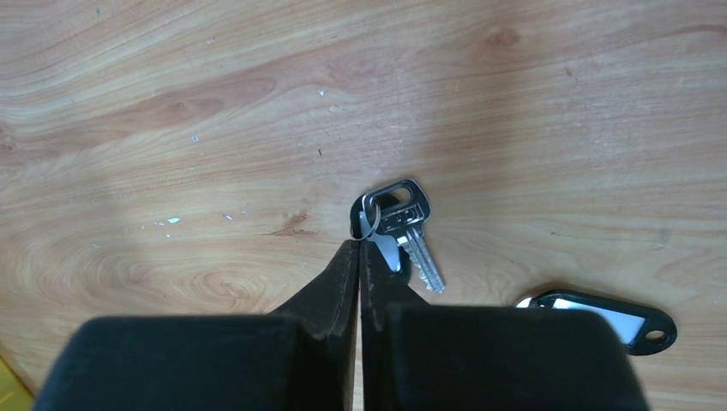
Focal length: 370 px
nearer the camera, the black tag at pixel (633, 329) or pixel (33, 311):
The black tag at pixel (633, 329).
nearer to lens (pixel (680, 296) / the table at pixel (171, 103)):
Pixel (680, 296).
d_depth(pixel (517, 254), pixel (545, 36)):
0.031 m.
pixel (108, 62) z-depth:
0.165 m.
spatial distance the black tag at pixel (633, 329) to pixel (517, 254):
0.048 m.
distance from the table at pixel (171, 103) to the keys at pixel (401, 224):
0.115 m.
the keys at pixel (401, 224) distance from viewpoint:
0.144 m.
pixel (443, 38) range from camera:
0.115 m.
